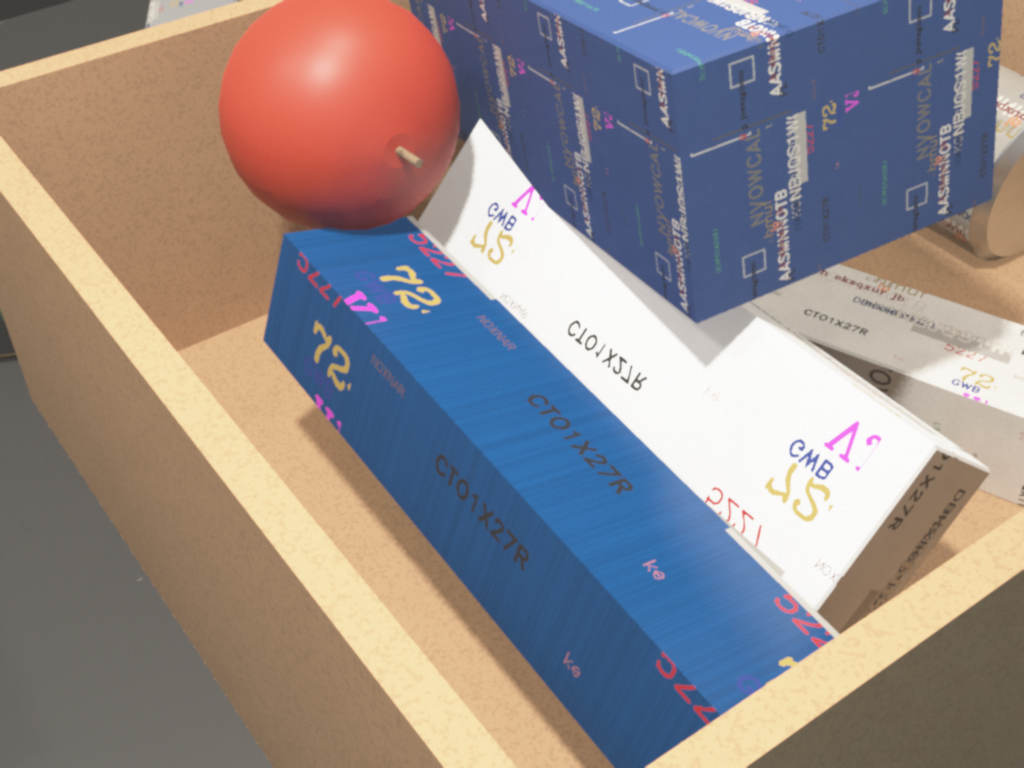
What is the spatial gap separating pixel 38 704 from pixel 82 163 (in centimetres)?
16.5

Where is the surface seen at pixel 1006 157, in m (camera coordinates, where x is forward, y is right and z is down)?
(0.458, 0.177, -0.081)

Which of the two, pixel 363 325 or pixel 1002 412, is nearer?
pixel 363 325

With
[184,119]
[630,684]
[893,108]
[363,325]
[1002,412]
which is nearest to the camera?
[630,684]

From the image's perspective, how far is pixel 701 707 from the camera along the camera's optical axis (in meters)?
0.269

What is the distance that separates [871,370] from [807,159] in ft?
0.384

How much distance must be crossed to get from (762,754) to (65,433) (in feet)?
0.924

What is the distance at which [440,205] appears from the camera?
1.342ft

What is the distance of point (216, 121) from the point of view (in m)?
0.422

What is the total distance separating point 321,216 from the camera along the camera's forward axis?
0.365 meters

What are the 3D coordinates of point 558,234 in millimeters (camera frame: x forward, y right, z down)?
(376, 14, -44)

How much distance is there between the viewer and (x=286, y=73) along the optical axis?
1.131ft

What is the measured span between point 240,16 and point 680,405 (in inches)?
7.54

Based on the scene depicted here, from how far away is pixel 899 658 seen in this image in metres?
0.220

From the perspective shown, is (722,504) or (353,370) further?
(353,370)

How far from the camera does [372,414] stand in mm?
347

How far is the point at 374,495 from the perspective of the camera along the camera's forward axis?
0.410m

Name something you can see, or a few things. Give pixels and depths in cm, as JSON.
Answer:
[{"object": "box", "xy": [534, 491], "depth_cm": 30.5}]
